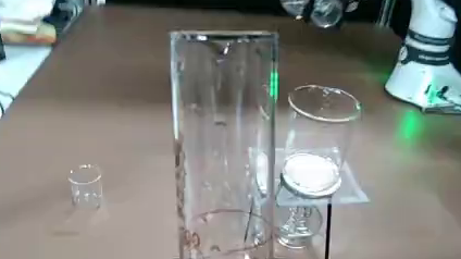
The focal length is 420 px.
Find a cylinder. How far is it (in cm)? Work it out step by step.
Pixel: (223, 72)
Edges: (177, 215), (272, 215)
Span in pixels = 272 - 177 = 95 px
Physical span ≈ 2.7 cm
Distance from the camera = focal length × physical span / span in pixels = 420 × 2.7 / 95 = 11.9 cm
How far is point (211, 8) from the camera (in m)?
1.65
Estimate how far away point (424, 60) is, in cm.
107.5
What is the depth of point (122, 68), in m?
1.13
